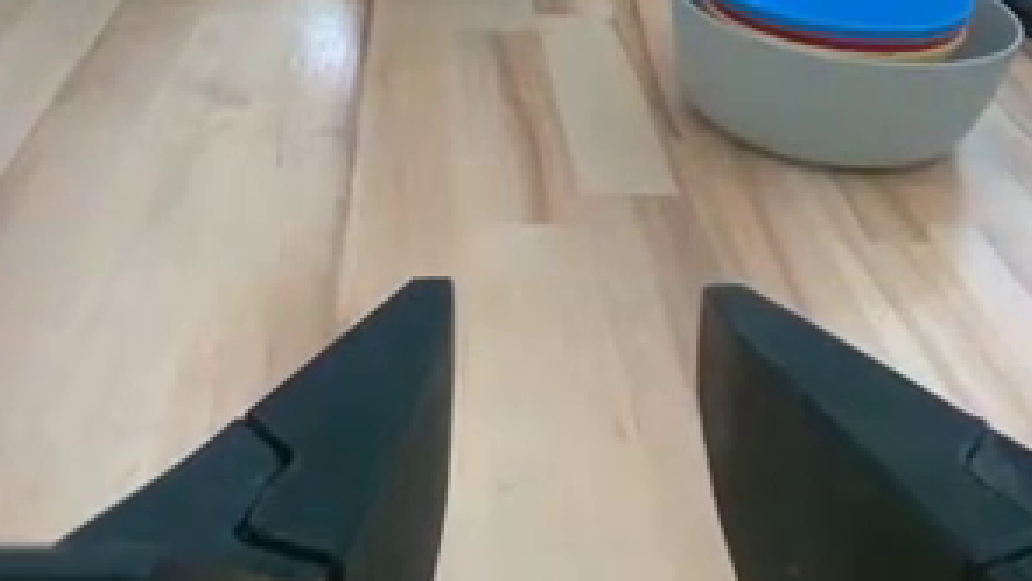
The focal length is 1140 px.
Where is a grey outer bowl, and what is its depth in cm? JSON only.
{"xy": [823, 106], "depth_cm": 48.3}
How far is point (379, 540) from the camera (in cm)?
6.8
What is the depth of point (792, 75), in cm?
48.1
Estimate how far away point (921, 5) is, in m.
0.504
